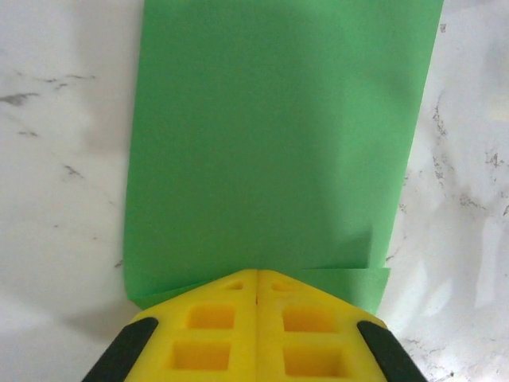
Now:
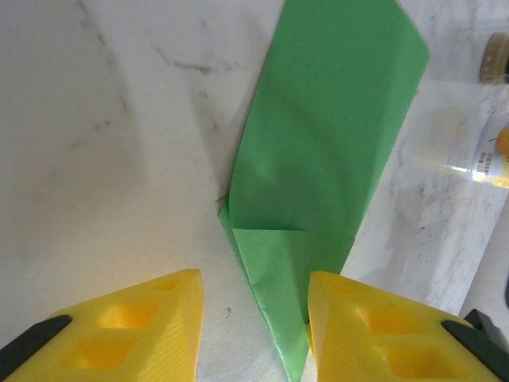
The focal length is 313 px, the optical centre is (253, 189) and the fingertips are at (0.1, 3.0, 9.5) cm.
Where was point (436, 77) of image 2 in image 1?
[472, 3]
